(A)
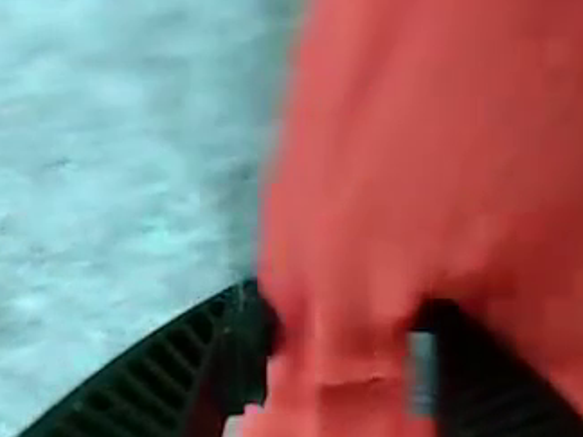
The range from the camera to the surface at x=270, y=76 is 0.093 m.
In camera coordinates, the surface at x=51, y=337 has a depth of 0.122 m.
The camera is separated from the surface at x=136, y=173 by 0.102 m.
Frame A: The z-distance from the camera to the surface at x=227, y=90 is 0.094 m.
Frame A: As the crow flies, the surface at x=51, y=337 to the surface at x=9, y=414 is 0.021 m.
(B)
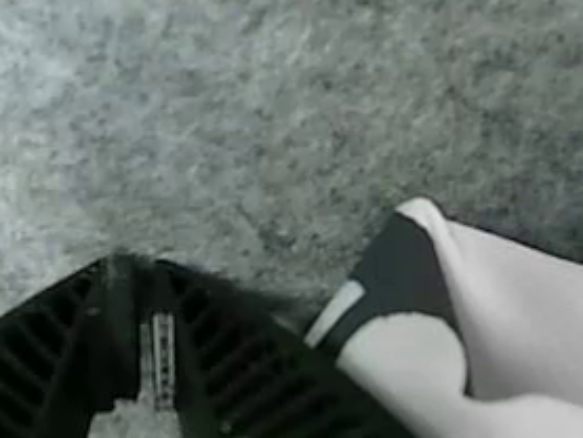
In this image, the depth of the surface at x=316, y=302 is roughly 0.120 m.
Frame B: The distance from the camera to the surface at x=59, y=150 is 0.107 m.
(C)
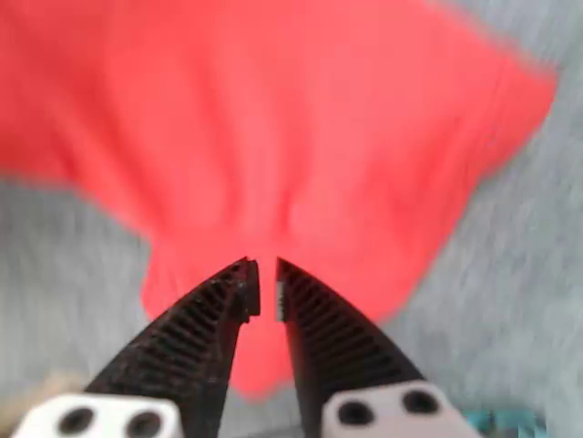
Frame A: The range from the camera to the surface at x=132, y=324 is 0.122 m.
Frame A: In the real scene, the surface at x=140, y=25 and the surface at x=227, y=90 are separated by 0.013 m, point to point.
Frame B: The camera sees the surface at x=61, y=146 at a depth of 0.106 m.
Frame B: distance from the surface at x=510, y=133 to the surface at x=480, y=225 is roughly 0.012 m
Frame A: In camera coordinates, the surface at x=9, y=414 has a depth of 0.134 m.
